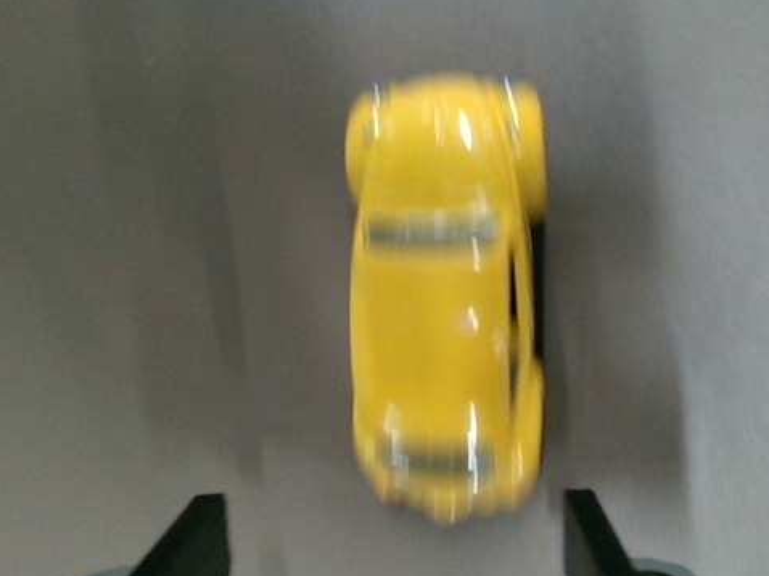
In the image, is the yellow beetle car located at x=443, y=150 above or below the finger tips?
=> above
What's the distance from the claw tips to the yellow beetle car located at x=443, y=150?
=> 9.6cm
